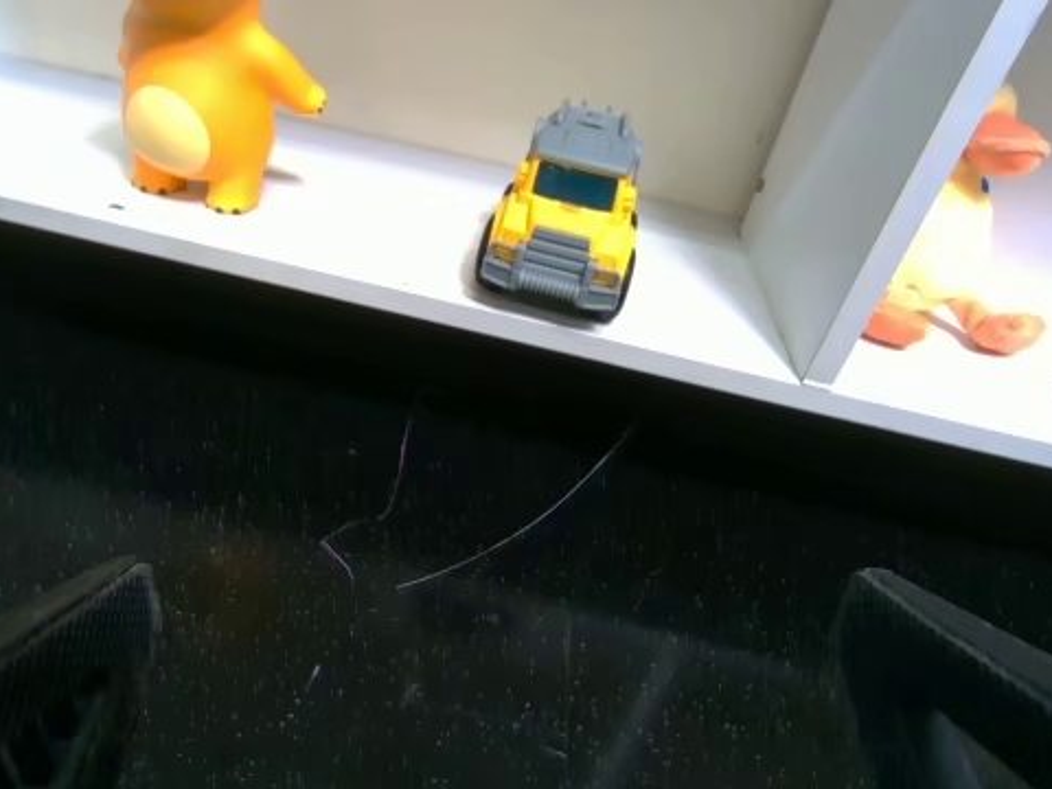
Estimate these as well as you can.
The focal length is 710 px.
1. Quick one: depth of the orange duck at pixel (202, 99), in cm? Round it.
29 centimetres.
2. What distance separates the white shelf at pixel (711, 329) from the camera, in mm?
About 316 millimetres from the camera.
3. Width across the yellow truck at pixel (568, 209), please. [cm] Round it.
That'd be about 5 centimetres.
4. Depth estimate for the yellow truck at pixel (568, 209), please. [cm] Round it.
I'd estimate 28 centimetres.
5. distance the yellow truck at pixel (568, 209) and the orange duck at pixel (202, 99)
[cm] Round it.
It's about 16 centimetres.
